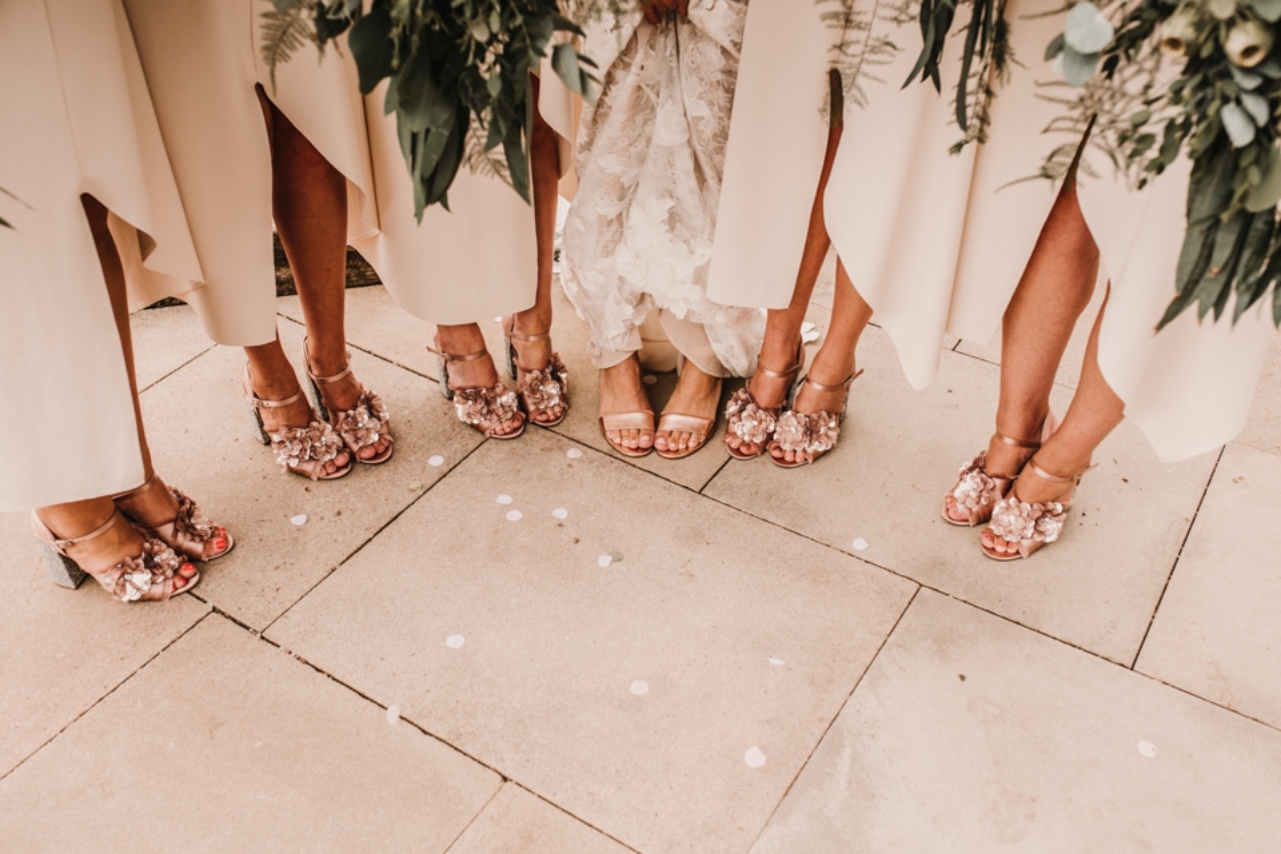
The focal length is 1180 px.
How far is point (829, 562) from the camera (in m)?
1.734
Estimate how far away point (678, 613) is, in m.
1.658
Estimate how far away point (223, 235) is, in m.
1.555
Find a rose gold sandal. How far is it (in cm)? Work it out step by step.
Location: (123, 573)
Edge pixels: (42, 547), (195, 585)
Span in pixels = √((195 - 42)² + (585 - 547)²) = 158 px
Real span ≈ 22.0 cm
Distance from the camera = focal length · real span / span in pixels = 1180 · 22.0 / 158 = 164.3 cm
